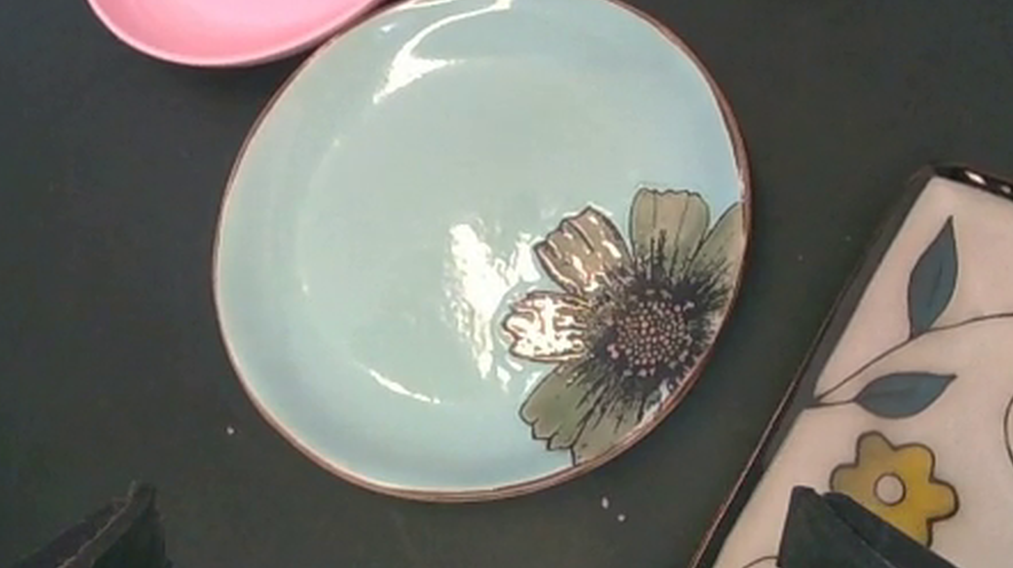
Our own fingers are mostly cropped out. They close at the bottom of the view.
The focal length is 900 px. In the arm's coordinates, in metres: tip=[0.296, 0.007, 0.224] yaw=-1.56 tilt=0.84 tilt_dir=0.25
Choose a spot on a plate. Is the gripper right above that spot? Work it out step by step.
Plate: pixel (487, 216)
Going straight down, the gripper lands at: (651, 558)
Error right in the picture: about -0.051 m
Error up in the picture: about 0.122 m
Picture right, in the arm's axes = (cos(yaw), sin(yaw)) = (cos(-1.56), sin(-1.56)) = (0.011, -1.000)
Picture up, in the arm's axes = (-sin(yaw), cos(yaw)) = (1.000, 0.011)
Move = error right * picture right + error up * picture up = -0.051 * (0.011, -1.000) + 0.122 * (1.000, 0.011) = (0.121, 0.052) m
Target = tip + move = (0.296, 0.007) + (0.121, 0.052) = (0.417, 0.059) m
Distance to move = sqrt(0.121^2 + 0.052^2) = 0.132 m
Lined up (within 0.02 m)? 0.132 >= 0.02, so no
